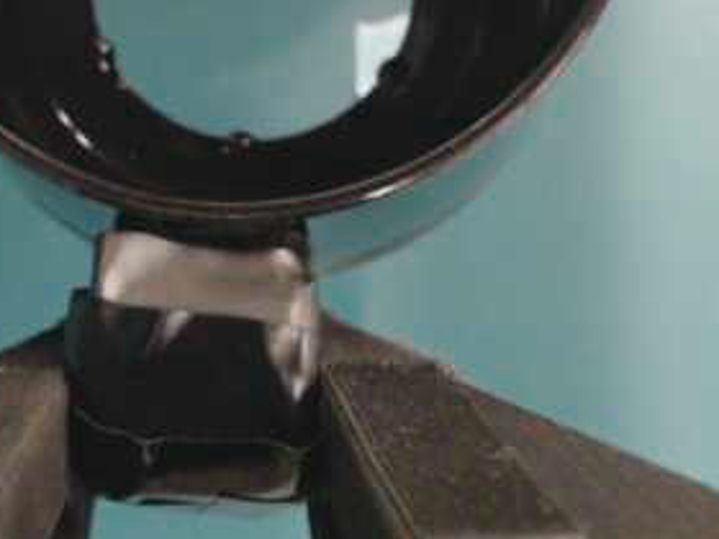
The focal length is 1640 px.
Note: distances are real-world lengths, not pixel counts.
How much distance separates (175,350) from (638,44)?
0.139 metres

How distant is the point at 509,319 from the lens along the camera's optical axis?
0.770ft

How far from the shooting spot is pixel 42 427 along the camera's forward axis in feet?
0.383

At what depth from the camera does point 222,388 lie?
125 mm

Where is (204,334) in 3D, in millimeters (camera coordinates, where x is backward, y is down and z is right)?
(-125, 5, -12)

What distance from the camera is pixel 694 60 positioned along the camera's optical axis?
246mm

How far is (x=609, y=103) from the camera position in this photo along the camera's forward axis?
24.4 cm

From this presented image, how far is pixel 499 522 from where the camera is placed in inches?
3.96

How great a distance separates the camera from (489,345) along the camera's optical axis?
0.233 m

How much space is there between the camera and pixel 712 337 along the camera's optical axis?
9.30 inches

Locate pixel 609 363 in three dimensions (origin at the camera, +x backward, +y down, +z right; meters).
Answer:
(-0.234, 0.013, 0.035)

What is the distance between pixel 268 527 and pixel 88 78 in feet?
0.264

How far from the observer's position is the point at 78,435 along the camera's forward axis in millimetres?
131

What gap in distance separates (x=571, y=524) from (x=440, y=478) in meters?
0.013

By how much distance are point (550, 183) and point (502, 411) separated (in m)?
0.117

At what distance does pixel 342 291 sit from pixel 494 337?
0.022 meters

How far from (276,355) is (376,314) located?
0.107 m

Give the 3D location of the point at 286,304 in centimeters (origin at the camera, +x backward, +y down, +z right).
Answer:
(-12.7, 0.3, -0.6)
